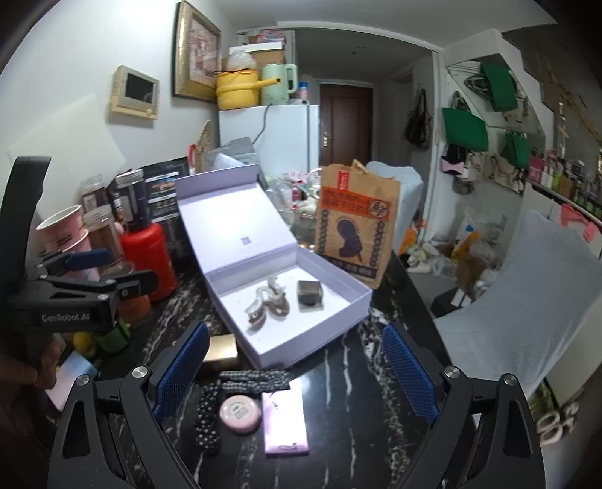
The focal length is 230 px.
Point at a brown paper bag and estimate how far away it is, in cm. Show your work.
Position in the image: (356, 216)
Endpoints: (316, 217), (394, 228)
Size in pixels = √((394 - 316)² + (228 - 217)²) = 79 px
Physical size ≈ 15.4 cm
Depth = focal length · physical size / size in pixels = 230 · 15.4 / 79 = 44.8 cm
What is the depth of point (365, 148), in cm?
352.2
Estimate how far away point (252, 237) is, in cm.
49.4
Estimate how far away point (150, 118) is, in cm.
54.7
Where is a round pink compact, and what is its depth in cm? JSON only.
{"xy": [239, 411], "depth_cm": 22.8}
